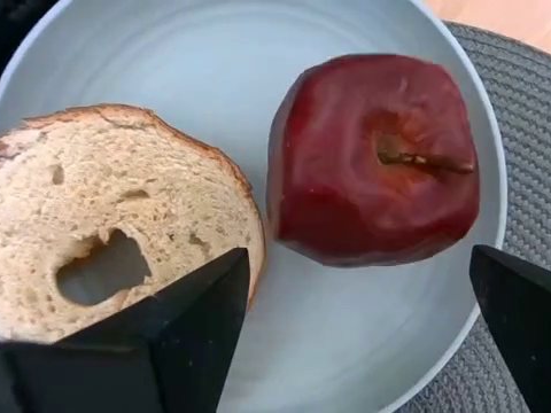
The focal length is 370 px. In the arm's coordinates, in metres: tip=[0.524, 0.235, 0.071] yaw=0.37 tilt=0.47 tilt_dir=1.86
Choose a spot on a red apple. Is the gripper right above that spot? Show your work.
Red apple: pixel (372, 178)
Where the gripper would land: (339, 258)
Error right in the picture ≈ 0.001 m
Error up in the picture ≈ 0.023 m
Picture right, in the arm's axes = (cos(yaw), sin(yaw)) = (cos(0.37), sin(0.37)) = (0.932, 0.362)
Picture up, in the arm's axes = (-sin(yaw), cos(yaw)) = (-0.362, 0.932)
Move = error right × picture right + error up × picture up = 0.001 × (0.932, 0.362) + 0.023 × (-0.362, 0.932) = (-0.007, 0.022) m
New position = tip + move = (0.524, 0.235) + (-0.007, 0.022) = (0.517, 0.257) m
Length of the move = √((-0.007)² + 0.022²) = 0.023 m
Lined up (within 0.02 m)? 0.023 ≥ 0.02, so no
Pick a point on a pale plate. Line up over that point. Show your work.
Pale plate: pixel (354, 333)
Where the gripper would land: (339, 258)
Error right in the picture ≈ 0.006 m
Error up in the picture ≈ -0.031 m
Picture right, in the arm's axes = (cos(yaw), sin(yaw)) = (cos(0.37), sin(0.37)) = (0.932, 0.362)
Picture up, in the arm's axes = (-sin(yaw), cos(yaw)) = (-0.362, 0.932)
Move = error right × picture right + error up × picture up = 0.006 × (0.932, 0.362) + (-0.031) × (-0.362, 0.932) = (0.017, -0.027) m
New position = tip + move = (0.524, 0.235) + (0.017, -0.027) = (0.541, 0.208) m
Length of the move = √(0.017² + (-0.027)²) = 0.032 m
Lined up before the move (within 0.02 m)? 0.032 ≥ 0.02, so no
